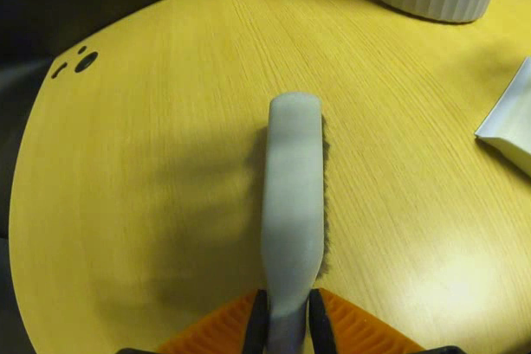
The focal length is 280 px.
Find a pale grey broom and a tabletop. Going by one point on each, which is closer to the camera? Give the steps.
Pale grey broom: at (291, 199), depth ≈ 14.7 cm
Tabletop: at (86, 61), depth ≈ 38.4 cm
Comparison: 14.7 < 38.4
Closer: pale grey broom
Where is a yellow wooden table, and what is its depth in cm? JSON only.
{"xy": [142, 182], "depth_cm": 25.0}
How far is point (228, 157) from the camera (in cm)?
24.4
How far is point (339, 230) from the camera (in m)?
0.203
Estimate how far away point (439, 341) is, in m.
0.149
